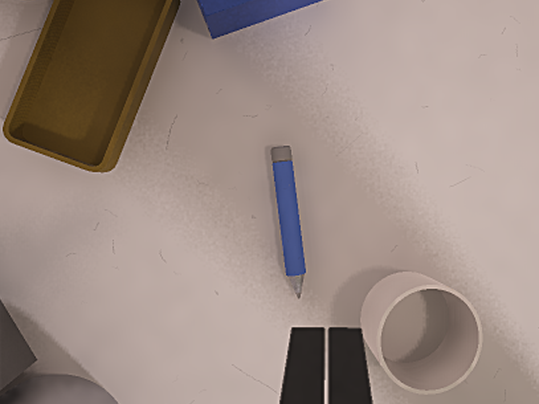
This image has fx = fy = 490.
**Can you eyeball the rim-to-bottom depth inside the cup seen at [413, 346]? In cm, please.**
4.3

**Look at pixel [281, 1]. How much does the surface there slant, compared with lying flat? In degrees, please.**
90

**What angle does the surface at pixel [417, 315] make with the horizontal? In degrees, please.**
0

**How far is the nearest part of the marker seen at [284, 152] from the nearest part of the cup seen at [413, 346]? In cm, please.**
4.2

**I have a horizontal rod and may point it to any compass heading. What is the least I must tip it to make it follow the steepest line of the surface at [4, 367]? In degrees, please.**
90

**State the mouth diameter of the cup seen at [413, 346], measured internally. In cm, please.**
5.9

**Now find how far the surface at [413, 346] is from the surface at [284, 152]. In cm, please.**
15.4

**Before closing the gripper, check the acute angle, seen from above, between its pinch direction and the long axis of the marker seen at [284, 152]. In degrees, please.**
83

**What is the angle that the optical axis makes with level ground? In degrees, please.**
87

